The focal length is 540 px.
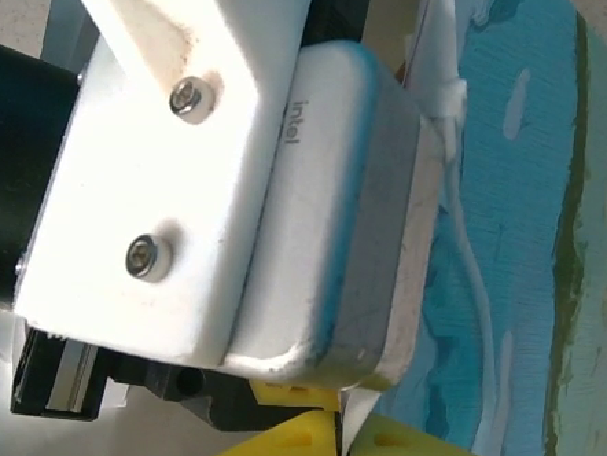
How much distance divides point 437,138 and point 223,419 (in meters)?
0.08

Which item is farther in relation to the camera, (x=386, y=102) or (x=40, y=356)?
(x=40, y=356)

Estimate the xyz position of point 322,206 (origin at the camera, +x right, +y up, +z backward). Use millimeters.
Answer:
(2, 2, -56)

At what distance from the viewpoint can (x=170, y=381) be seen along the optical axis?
0.12 metres

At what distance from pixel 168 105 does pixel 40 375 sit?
0.245ft

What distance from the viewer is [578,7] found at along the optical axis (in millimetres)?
344

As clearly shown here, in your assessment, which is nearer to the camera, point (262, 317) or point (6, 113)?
point (262, 317)

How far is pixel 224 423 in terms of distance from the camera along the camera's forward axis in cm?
11.9

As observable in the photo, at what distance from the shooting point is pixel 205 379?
0.388 feet

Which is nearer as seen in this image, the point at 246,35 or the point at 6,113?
the point at 246,35

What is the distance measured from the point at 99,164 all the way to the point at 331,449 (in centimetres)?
5.1

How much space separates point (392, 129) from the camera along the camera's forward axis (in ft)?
0.20

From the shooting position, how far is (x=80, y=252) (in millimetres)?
71

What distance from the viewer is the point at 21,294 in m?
0.08

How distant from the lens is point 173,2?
0.06 meters

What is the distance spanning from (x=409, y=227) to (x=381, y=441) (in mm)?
35

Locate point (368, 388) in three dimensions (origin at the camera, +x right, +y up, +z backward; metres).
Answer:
(0.008, -0.020, -0.066)

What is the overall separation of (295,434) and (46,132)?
0.08m

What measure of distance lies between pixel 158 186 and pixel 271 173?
14 mm

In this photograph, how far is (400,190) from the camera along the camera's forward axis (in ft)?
0.21

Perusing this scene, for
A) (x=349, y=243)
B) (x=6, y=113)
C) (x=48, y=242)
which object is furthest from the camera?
(x=6, y=113)

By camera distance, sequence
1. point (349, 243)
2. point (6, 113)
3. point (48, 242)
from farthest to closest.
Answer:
1. point (6, 113)
2. point (48, 242)
3. point (349, 243)

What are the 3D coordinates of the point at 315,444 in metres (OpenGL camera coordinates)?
(0.002, -0.031, -0.077)
